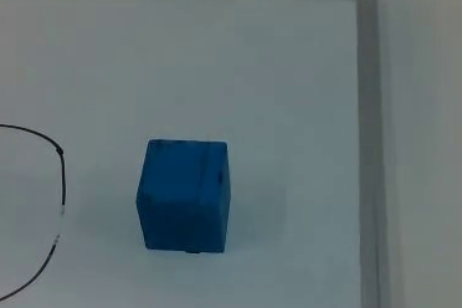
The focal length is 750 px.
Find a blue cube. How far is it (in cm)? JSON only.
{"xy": [183, 188], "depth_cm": 43.7}
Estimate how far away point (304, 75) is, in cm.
57.2
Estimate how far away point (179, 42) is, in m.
0.603
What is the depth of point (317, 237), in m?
0.473
